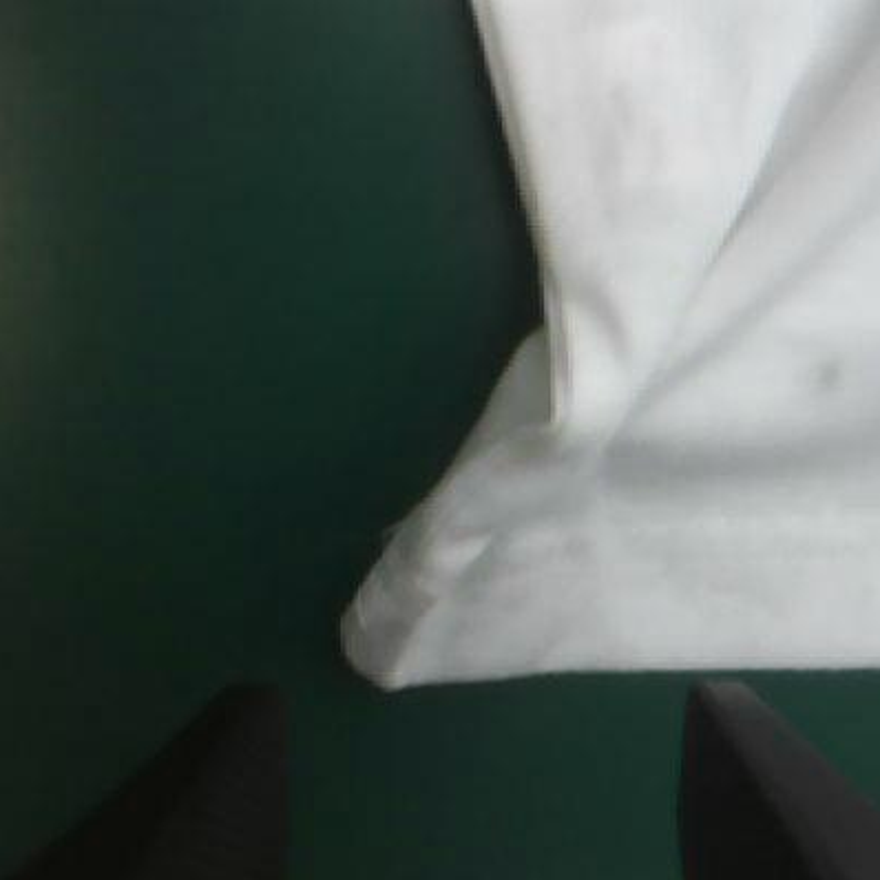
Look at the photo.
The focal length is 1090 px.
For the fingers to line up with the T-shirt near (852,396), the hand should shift 0.049 m right.
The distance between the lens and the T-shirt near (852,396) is 0.148 m.
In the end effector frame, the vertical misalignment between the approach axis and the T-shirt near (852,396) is 0.029 m up.
